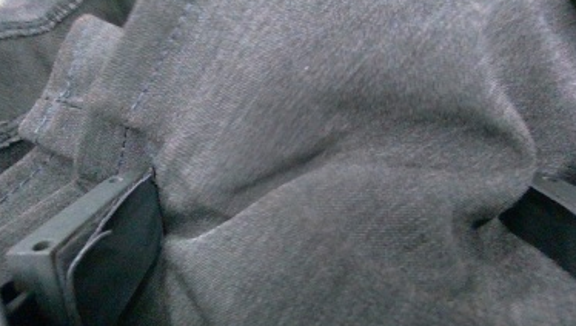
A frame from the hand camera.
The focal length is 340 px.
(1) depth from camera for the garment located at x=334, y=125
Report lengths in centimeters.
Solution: 7.8 cm
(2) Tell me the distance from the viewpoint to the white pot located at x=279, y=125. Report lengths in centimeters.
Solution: I'd need a view that shows the white pot, and this one doesn't.
